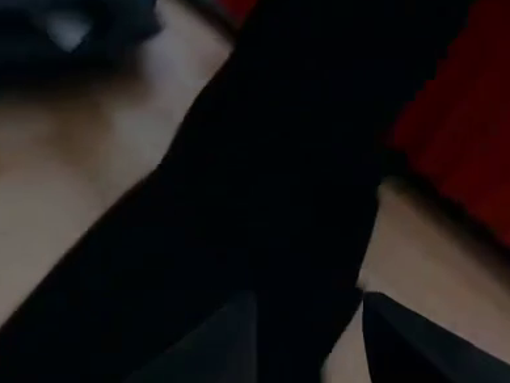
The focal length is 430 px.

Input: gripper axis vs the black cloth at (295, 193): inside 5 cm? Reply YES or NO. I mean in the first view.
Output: YES
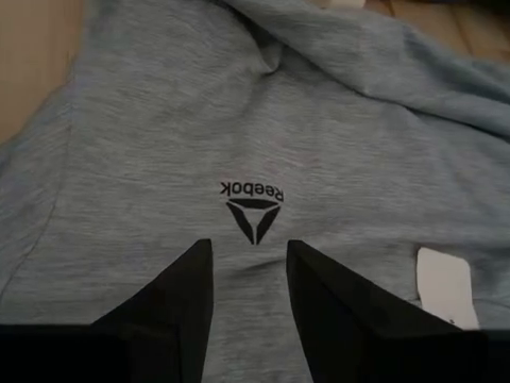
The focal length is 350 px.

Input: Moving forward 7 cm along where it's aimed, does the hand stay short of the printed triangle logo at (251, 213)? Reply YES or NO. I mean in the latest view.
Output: YES
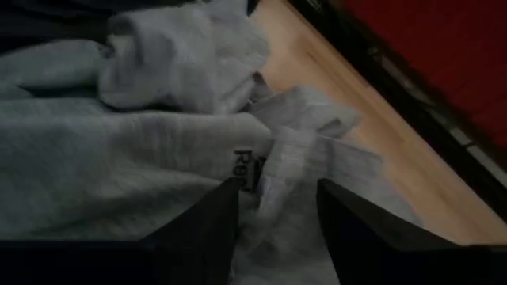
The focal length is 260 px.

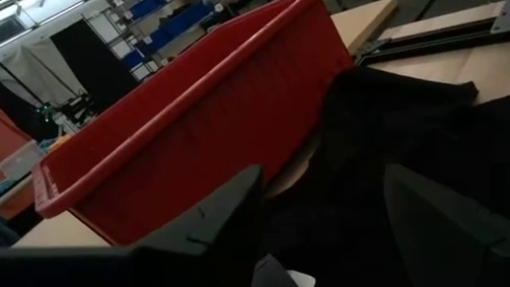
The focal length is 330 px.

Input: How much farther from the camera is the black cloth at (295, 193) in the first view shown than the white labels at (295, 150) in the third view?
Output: 18.7 cm
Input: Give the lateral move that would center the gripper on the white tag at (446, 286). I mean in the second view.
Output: 13.9 cm right
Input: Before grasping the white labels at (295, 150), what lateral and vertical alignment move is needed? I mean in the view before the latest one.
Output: 0.9 cm right / 0.8 cm up
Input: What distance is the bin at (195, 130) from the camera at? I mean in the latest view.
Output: 45.9 cm
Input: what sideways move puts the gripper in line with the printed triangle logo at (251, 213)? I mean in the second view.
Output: 1.0 cm right
